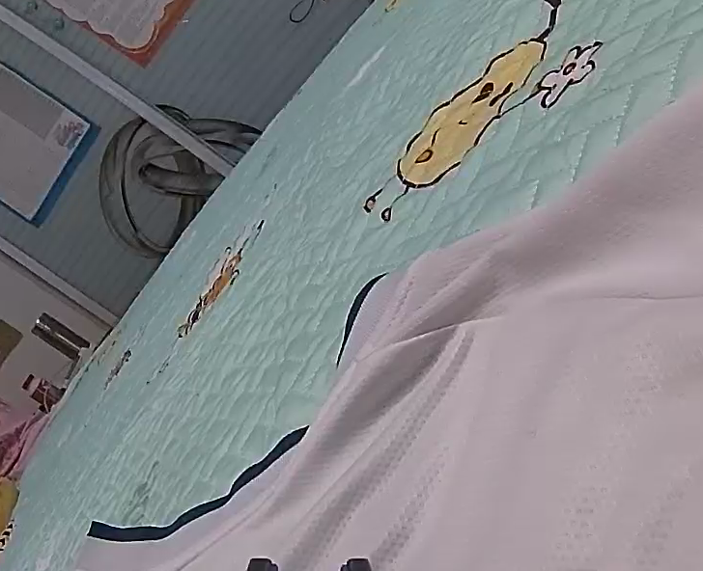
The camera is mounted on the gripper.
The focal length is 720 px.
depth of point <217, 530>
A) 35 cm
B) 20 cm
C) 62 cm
B) 20 cm

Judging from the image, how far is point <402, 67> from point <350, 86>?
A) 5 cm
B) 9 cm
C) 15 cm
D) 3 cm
C) 15 cm

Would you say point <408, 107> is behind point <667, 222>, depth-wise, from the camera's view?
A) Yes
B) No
A) Yes

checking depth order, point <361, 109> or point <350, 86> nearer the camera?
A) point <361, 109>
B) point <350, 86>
A) point <361, 109>

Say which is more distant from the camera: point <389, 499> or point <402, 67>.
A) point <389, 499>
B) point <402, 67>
B) point <402, 67>

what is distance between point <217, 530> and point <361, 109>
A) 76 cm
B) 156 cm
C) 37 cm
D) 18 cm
C) 37 cm

